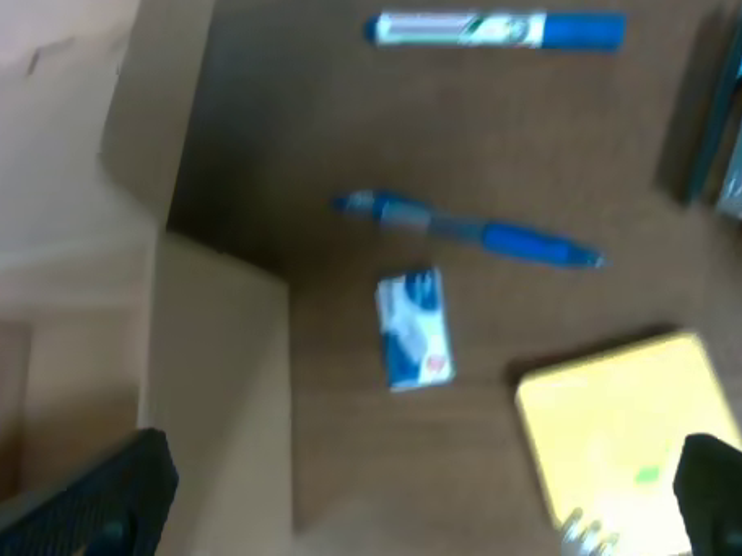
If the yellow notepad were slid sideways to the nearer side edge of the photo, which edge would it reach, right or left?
Right
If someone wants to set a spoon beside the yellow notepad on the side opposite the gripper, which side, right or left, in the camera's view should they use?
Right
